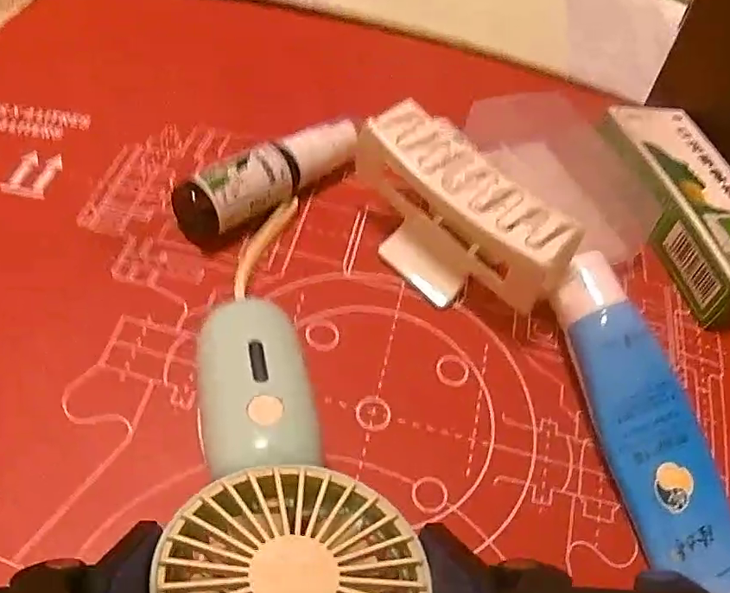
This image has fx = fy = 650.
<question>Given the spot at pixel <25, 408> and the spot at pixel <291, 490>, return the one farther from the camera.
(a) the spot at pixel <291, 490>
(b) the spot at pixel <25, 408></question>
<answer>b</answer>
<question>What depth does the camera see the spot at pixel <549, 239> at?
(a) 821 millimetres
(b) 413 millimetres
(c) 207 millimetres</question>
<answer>c</answer>
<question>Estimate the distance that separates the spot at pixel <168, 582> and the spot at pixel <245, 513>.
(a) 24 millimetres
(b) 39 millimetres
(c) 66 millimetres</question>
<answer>a</answer>
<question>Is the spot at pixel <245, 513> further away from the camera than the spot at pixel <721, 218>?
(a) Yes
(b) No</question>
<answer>b</answer>
